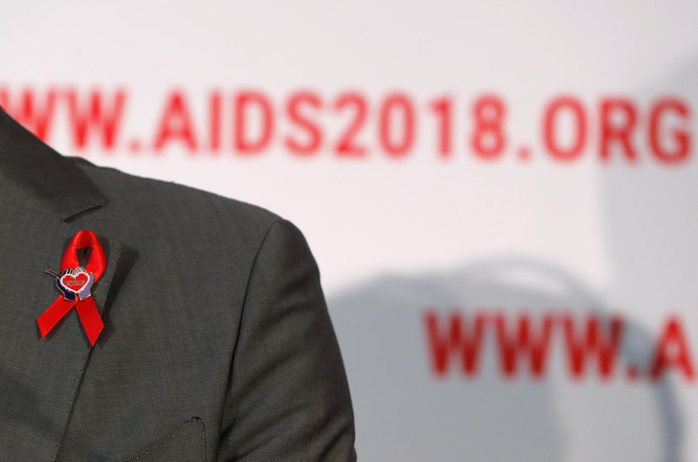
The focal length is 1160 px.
What is the longest dimension of the red aids ribbon? Measure in inches.
2.7

